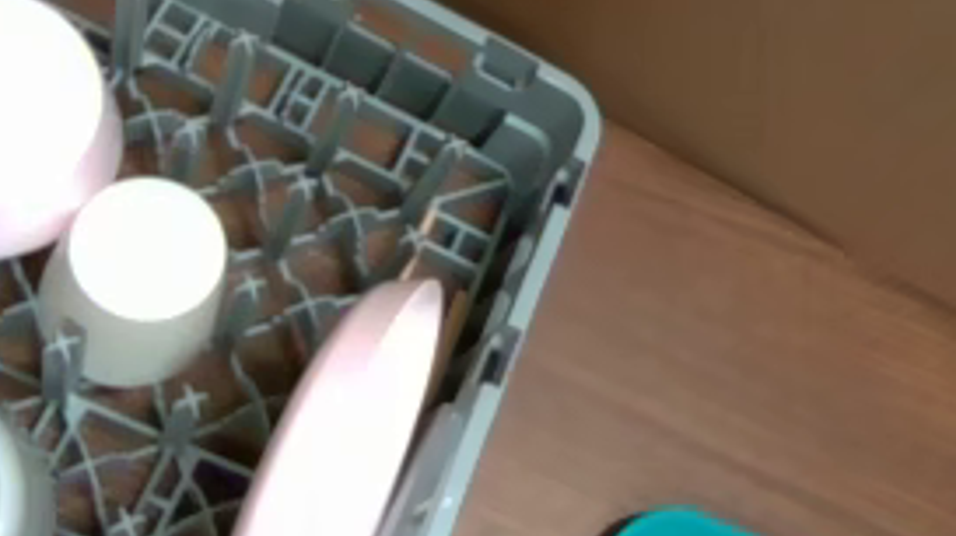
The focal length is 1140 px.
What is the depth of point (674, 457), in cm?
62.9
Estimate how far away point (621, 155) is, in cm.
69.1
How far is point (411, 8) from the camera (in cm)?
54.7
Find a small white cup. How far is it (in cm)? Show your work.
Pixel: (134, 271)
Endpoints: (43, 282), (222, 282)
Apparent size = 222 - 43 = 179 px
True size: about 6.8 cm
Distance = focal length * true size / apparent size = 1140 * 6.8 / 179 = 43.3 cm
